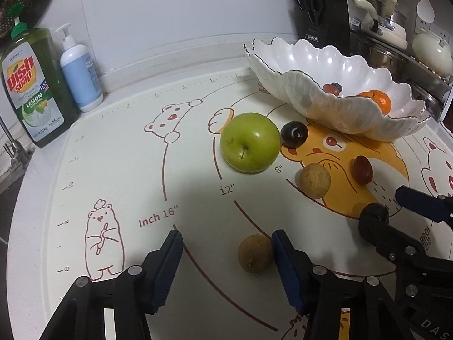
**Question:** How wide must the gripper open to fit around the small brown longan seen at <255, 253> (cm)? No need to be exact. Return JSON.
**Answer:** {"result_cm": 2}

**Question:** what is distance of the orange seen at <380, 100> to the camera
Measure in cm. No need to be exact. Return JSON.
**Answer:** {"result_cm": 19}

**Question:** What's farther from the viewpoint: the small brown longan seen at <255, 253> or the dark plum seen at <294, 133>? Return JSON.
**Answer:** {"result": "dark plum"}

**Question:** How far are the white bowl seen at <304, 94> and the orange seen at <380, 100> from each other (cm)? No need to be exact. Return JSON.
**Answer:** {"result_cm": 16}

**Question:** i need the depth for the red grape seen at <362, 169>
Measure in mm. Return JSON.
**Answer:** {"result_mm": 144}

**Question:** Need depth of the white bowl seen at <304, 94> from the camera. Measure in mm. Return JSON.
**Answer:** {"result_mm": 156}

